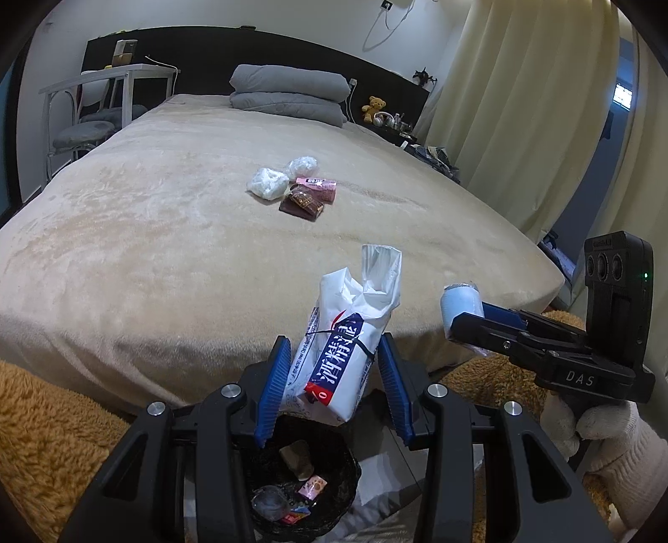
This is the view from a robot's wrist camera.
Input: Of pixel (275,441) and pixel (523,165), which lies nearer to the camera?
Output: pixel (275,441)
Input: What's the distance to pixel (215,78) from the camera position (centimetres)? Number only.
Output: 135.3
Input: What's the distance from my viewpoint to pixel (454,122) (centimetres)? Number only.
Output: 163.8
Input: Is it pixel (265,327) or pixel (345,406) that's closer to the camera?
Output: pixel (345,406)
